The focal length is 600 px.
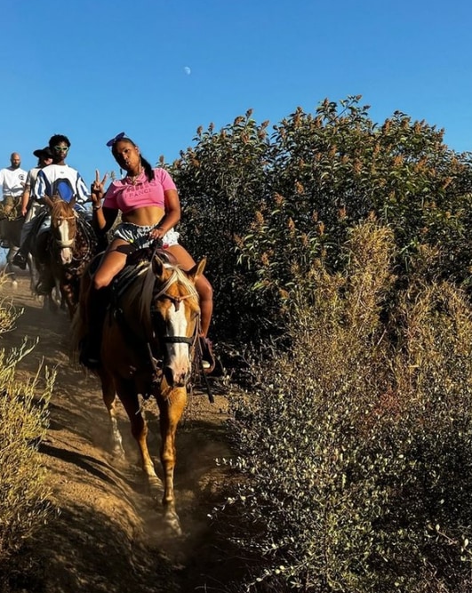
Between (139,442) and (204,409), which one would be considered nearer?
(139,442)

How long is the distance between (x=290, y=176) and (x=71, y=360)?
4370 millimetres

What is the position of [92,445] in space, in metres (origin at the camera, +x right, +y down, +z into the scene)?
(-1.79, 1.86, 7.40)

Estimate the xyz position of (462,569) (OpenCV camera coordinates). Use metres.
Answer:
(1.24, 1.50, 3.34)

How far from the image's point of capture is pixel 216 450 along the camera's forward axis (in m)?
7.47

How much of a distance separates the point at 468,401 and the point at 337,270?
14.2ft

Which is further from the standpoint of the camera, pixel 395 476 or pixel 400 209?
pixel 400 209

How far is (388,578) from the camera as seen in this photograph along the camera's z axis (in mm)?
3361

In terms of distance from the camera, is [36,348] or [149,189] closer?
[149,189]

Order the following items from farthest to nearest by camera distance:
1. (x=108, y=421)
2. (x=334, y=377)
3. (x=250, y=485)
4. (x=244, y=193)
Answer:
(x=244, y=193)
(x=108, y=421)
(x=334, y=377)
(x=250, y=485)

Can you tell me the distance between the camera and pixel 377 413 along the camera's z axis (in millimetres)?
4868

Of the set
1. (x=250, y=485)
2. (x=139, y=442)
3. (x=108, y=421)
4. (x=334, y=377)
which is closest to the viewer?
(x=250, y=485)

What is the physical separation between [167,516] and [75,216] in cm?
555

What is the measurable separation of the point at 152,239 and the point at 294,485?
370cm

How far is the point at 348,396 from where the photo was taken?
4949mm

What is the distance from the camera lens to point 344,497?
3630 mm

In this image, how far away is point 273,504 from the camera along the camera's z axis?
12.8 feet

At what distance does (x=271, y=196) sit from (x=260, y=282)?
1653 millimetres

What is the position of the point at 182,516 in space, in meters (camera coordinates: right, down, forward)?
(-0.56, 2.27, 6.18)

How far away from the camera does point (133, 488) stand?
6.63 metres

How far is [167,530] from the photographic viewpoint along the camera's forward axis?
19.3 feet

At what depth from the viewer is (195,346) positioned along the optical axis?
6219 millimetres

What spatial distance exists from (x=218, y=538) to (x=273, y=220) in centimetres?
487
